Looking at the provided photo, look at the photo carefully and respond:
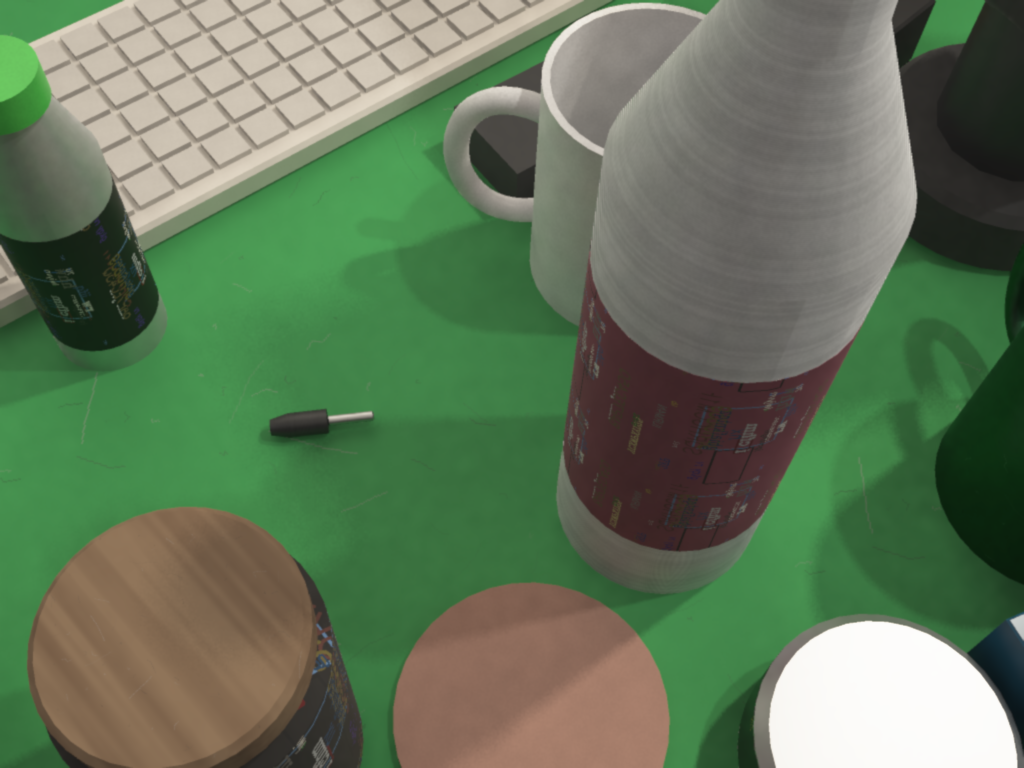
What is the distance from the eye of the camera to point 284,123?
51.3 cm

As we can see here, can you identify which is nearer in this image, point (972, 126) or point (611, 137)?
point (611, 137)

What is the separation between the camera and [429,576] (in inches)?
16.57

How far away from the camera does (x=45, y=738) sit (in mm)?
388

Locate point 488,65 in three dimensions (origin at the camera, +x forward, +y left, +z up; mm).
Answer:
(551, 11, 152)

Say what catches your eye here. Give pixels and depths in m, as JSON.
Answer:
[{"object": "jar", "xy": [190, 652], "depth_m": 0.279}]

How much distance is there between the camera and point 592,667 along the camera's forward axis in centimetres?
40.1

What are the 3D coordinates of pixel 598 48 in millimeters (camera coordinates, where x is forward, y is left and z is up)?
(438, -33, 127)

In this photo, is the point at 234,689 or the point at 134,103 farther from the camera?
the point at 134,103

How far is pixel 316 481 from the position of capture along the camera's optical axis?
439mm

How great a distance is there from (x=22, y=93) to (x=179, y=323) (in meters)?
0.141

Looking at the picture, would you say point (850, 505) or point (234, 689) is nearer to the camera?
point (234, 689)

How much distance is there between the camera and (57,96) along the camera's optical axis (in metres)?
0.514

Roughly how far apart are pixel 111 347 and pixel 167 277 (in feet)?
0.162

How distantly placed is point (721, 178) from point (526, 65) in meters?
0.329

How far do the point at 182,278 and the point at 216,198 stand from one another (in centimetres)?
3.9

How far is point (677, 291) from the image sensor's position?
0.268 meters

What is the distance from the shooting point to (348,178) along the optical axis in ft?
1.693
